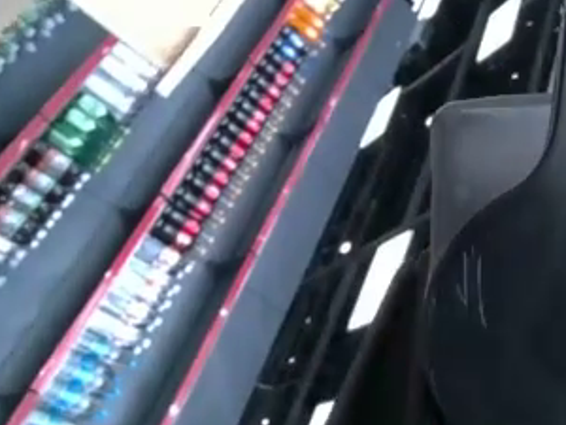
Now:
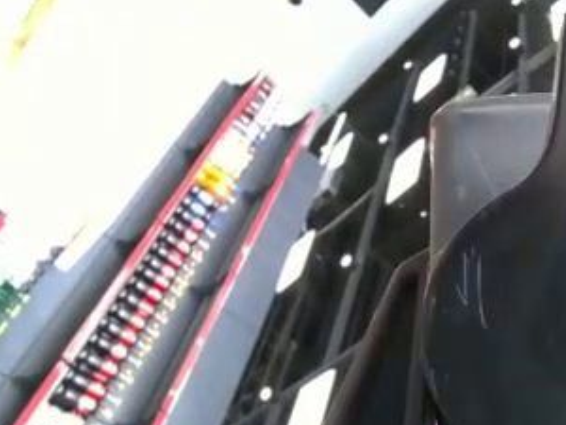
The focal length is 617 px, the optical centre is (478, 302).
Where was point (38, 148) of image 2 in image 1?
out of view
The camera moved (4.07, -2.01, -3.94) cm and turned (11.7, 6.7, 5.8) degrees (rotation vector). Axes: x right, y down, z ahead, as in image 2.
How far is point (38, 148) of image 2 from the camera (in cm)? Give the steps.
In image 1: out of view, so can't triangulate
Estimated depth: about 78.5 cm
